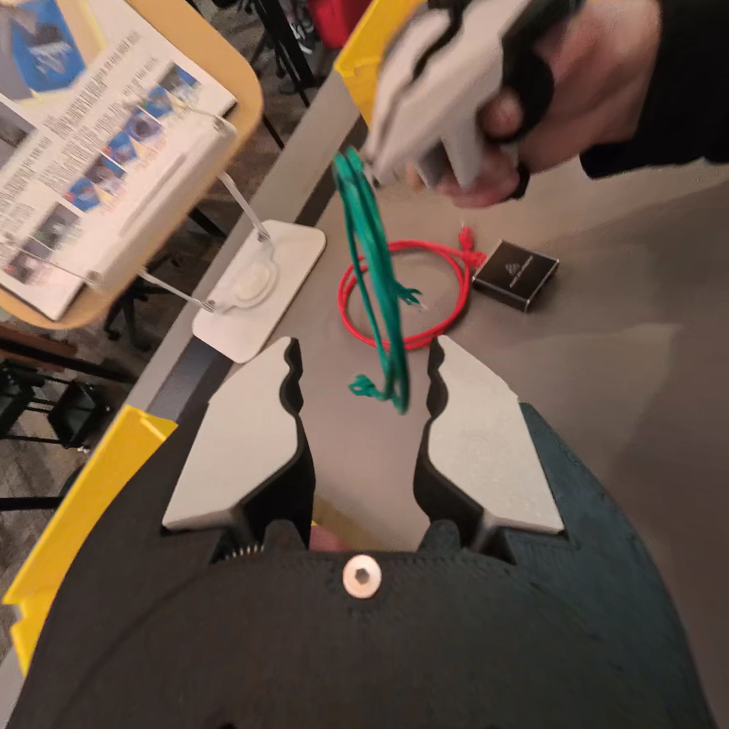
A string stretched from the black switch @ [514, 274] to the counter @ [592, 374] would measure 11.0 cm.
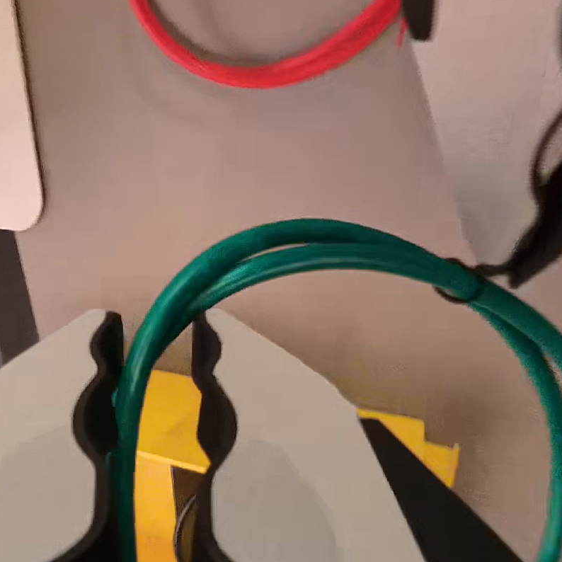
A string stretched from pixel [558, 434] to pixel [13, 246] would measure 35.8 cm.
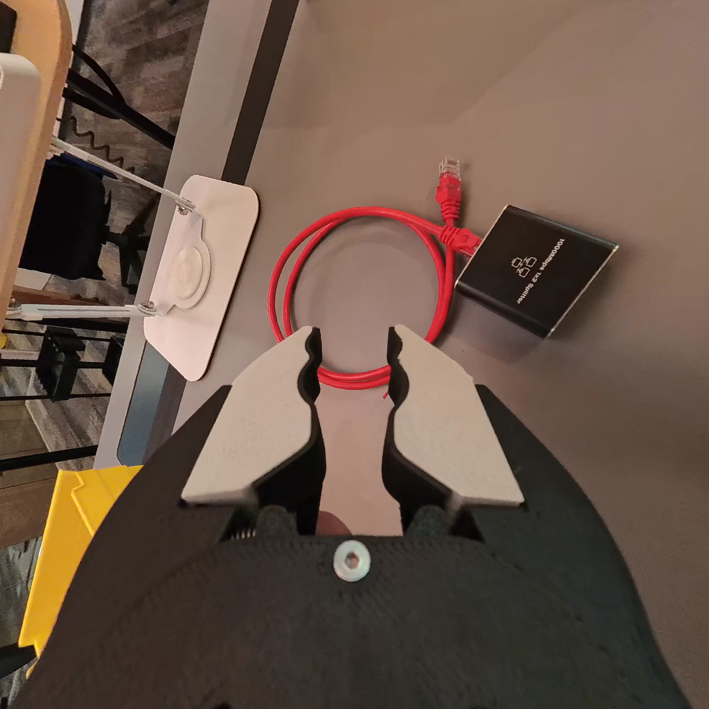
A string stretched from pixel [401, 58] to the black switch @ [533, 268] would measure 20.9 cm.
